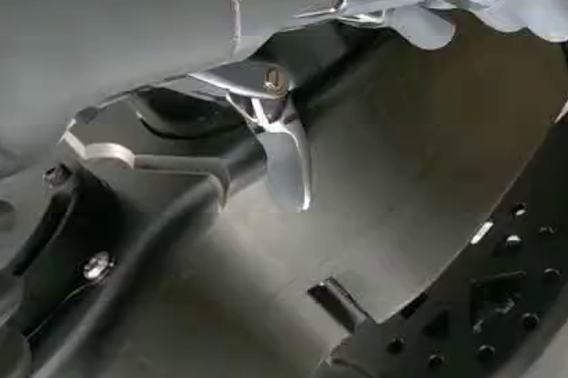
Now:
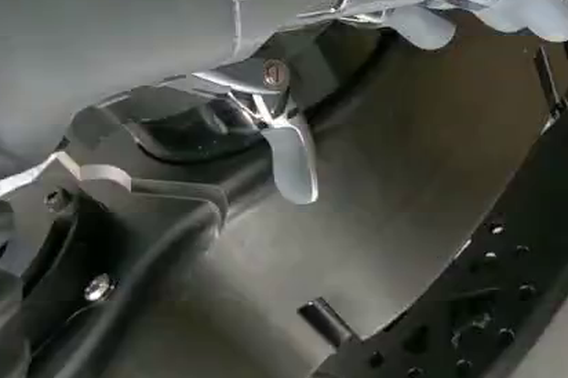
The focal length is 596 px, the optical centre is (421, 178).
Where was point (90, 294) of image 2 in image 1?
[89, 272]
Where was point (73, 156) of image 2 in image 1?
[77, 134]
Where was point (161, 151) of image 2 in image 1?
[163, 125]
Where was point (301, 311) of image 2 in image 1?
[311, 291]
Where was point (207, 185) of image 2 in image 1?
[209, 158]
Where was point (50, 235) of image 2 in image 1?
[48, 210]
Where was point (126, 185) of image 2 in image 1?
[128, 162]
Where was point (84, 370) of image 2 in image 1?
[83, 350]
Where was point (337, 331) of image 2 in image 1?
[350, 314]
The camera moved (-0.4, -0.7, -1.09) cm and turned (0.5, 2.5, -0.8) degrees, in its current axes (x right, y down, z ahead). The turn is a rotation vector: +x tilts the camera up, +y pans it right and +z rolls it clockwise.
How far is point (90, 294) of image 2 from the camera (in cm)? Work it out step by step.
Match in image 1: (89, 272)
Lens distortion: small
Corrected for the turn = (89, 272) rotated by (-0.5, -2.5, 0.8) degrees = (52, 275)
Disparity in x = 52 − 90 = -38 px
Pixels from centre = 52 − 421 = -369 px
Depth = (focal length × move right − pixels from centre × move ahead) / disparity = (596 × (-0.4) − (-369) × (-1.09)) / (-38) = (-238.4 − 402.21) / (-38) = -640.61 / (-38) = 16.9 cm
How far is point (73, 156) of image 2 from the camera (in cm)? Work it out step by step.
Match in image 1: (77, 134)
Lens distortion: small
Corrected for the turn = (77, 134) rotated by (-0.5, -2.5, 0.8) degrees = (42, 133)
Disparity in x = 42 − 73 = -31 px
Pixels from centre = 42 − 421 = -379 px
Depth = (focal length × move right − pixels from centre × move ahead) / disparity = (596 × (-0.4) − (-379) × (-1.09)) / (-31) = (-238.4 − 413.11) / (-31) = -651.51 / (-31) = 21.0 cm
